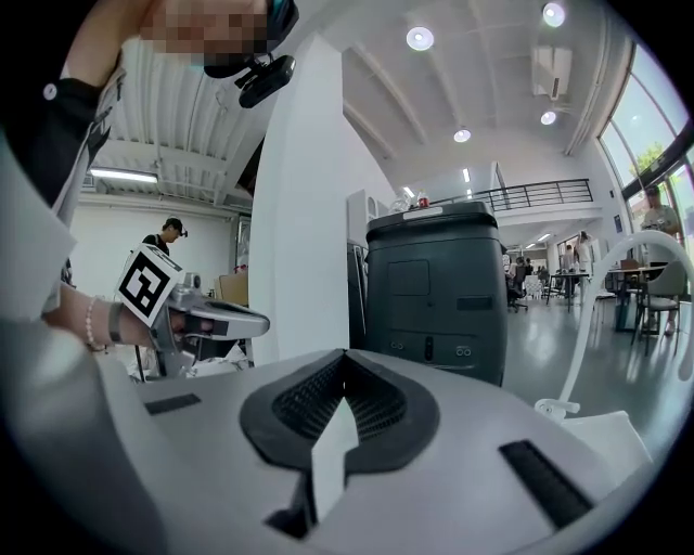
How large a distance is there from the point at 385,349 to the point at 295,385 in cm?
61.2

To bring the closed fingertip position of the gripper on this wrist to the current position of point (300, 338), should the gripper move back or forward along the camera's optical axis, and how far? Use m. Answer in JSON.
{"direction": "forward", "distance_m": 0.261}

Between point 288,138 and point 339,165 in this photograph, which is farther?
point 339,165

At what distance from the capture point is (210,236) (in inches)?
104.42

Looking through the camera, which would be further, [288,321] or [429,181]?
[429,181]

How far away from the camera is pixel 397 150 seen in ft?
13.694

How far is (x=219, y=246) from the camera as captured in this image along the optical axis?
2772mm

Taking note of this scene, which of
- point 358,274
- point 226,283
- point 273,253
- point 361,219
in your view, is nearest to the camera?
point 273,253

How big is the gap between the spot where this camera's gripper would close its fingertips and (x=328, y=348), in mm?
364

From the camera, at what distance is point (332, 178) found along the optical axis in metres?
0.482

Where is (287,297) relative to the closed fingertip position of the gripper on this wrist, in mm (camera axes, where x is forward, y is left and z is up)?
(244, 128, -5)

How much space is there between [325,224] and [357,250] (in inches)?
23.27

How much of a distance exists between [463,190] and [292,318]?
6106 millimetres

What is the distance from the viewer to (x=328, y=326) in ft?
1.431

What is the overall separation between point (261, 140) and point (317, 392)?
2.275 meters

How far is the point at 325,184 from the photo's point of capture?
0.458 m

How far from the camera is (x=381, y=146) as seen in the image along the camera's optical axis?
4.032 m

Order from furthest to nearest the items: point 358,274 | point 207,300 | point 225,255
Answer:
point 225,255 > point 358,274 > point 207,300

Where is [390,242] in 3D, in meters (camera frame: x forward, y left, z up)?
(0.607, -0.162, 0.112)

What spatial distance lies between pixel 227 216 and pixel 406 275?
11.480 feet

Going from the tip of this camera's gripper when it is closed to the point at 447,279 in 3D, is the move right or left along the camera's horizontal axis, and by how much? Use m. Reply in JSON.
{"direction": "right", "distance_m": 0.331}

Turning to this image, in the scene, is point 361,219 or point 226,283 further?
point 361,219

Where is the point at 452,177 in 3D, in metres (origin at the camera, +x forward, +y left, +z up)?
(4.252, -3.302, 2.987)

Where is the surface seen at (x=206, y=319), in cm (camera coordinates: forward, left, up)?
(14.8, 16.1, -5.4)

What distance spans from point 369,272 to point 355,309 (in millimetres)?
395

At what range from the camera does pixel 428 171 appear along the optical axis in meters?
4.528

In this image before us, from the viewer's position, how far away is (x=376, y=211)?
1.995 m
